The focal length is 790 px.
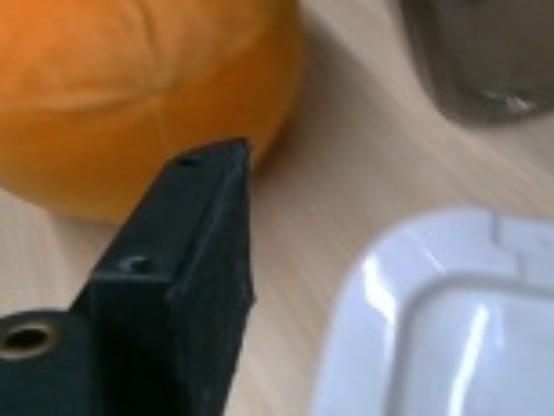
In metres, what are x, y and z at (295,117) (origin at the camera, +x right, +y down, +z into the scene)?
(0.008, -0.036, 0.308)

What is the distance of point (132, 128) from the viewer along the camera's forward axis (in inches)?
8.74

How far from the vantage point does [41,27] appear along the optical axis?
0.22 m

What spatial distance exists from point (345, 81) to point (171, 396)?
250 millimetres

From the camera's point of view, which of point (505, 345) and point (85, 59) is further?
point (85, 59)

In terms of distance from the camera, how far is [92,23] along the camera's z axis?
214mm

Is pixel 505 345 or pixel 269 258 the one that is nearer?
pixel 505 345

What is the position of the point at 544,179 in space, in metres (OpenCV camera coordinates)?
(0.091, -0.010, 0.259)

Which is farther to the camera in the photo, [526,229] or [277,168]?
[277,168]

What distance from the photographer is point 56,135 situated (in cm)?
22.3

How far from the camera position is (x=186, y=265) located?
76 mm

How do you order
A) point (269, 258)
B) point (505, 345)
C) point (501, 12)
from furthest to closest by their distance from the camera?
point (269, 258) > point (501, 12) > point (505, 345)

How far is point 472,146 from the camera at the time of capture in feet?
0.91

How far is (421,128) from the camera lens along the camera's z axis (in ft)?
0.94

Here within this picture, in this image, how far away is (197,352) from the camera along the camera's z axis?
0.08 metres

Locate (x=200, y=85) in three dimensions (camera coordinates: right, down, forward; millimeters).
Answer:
(-21, -35, 223)

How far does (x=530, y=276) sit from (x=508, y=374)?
0.03 m

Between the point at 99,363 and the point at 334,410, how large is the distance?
0.12m

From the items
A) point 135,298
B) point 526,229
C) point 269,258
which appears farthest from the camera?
point 269,258

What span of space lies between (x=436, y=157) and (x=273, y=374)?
9.6cm

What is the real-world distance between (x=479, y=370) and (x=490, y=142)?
113mm

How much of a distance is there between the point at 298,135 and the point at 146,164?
85mm

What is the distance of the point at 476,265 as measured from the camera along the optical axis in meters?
0.20
